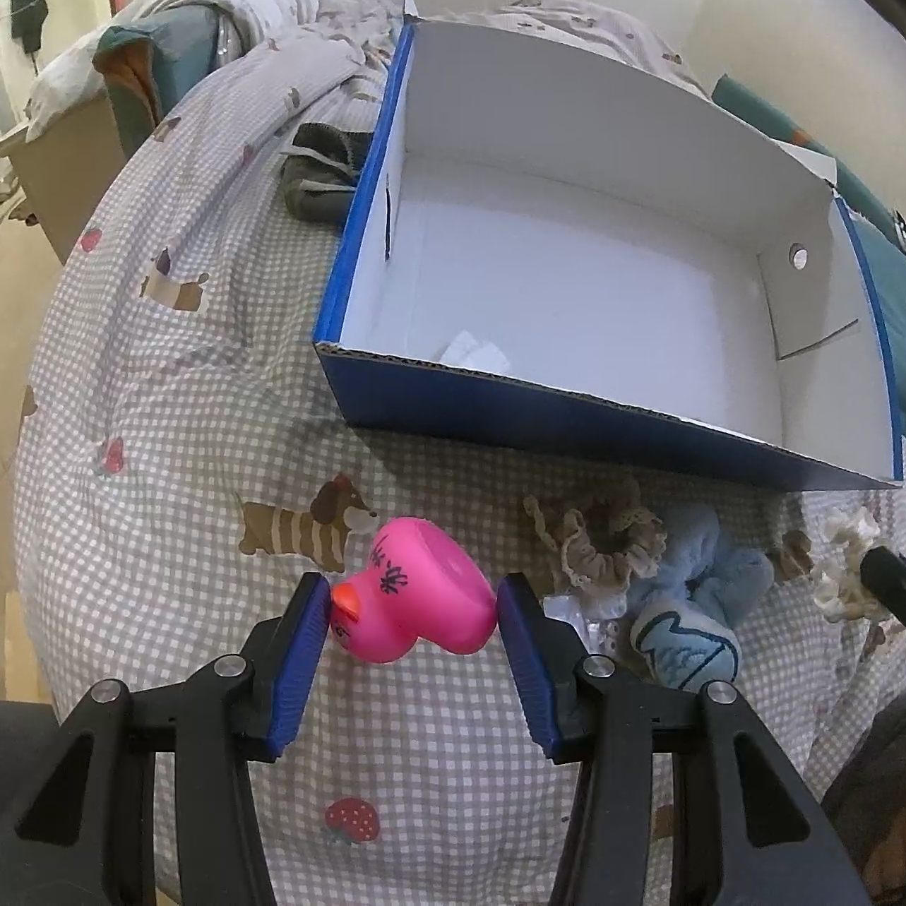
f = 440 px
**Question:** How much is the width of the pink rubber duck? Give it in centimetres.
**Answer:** 3.6

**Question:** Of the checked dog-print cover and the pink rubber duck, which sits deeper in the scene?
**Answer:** checked dog-print cover

